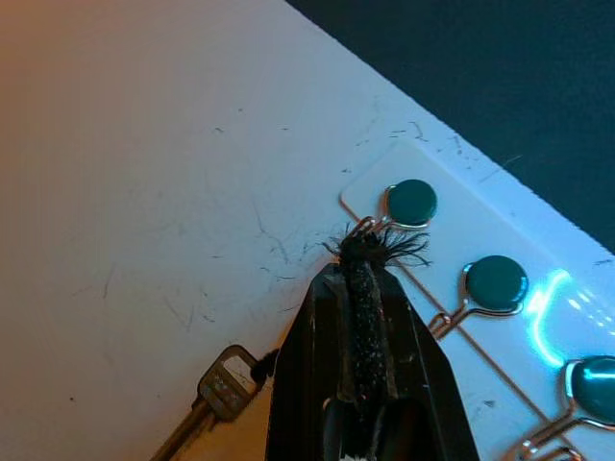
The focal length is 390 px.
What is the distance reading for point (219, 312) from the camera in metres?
0.156

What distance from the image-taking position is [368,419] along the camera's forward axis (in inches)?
2.67

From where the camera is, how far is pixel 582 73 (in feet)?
0.527

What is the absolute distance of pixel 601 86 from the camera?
0.512 ft

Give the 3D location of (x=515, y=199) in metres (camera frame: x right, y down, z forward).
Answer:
(0.077, -0.010, 0.144)

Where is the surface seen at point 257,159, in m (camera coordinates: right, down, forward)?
(-0.024, -0.031, 0.185)

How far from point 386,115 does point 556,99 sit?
6.8cm

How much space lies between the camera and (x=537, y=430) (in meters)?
0.115

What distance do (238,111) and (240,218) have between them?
64mm

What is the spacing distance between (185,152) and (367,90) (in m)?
0.097

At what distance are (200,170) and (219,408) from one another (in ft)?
0.360

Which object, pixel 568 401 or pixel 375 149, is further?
pixel 375 149

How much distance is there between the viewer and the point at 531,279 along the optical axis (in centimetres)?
13.1

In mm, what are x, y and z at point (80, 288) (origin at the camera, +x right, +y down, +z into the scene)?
(-108, 30, 184)

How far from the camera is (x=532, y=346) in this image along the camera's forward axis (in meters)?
0.124

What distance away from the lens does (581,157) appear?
145mm

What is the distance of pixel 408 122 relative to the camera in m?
0.171

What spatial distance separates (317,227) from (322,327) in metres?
0.082

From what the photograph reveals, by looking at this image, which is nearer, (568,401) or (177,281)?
(568,401)

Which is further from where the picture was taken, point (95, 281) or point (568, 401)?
point (95, 281)

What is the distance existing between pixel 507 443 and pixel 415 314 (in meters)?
0.066
